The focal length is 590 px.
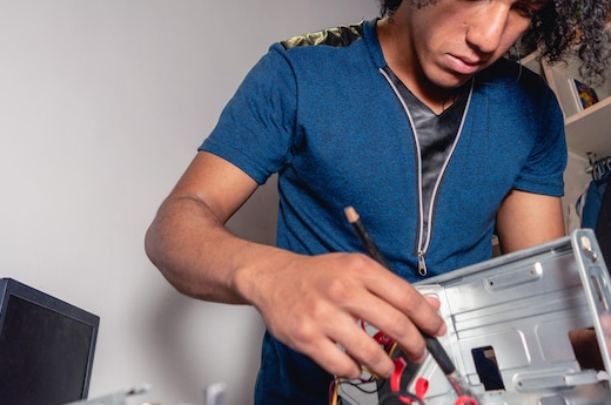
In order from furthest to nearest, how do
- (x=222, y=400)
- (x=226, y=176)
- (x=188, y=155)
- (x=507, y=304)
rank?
(x=188, y=155), (x=226, y=176), (x=507, y=304), (x=222, y=400)

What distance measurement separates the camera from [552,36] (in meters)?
1.11

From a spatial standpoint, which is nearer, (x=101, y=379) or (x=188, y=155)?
(x=101, y=379)

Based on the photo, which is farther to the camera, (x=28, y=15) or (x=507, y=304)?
(x=28, y=15)

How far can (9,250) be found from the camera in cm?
119

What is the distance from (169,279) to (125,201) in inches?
31.4

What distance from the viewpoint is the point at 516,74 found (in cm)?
110

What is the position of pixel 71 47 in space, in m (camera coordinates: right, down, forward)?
(-0.59, -0.39, 1.47)

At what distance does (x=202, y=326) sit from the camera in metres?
1.47

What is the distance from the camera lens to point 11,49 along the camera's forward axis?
1.34m

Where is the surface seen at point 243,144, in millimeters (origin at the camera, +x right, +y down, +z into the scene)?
(-89, -83, 848)

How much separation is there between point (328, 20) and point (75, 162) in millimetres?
1199

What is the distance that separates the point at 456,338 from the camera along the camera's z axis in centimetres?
66

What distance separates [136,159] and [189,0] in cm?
60

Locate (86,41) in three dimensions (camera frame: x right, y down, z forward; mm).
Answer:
(-568, -417, 1505)

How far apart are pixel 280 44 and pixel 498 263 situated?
56 cm

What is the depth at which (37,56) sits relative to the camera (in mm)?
1387

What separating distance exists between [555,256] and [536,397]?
0.46ft

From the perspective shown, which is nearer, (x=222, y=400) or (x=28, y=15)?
(x=222, y=400)

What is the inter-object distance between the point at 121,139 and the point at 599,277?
1.22m

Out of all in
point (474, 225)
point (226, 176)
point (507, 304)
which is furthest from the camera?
point (474, 225)

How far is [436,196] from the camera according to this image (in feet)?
3.07

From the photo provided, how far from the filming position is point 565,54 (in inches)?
44.7
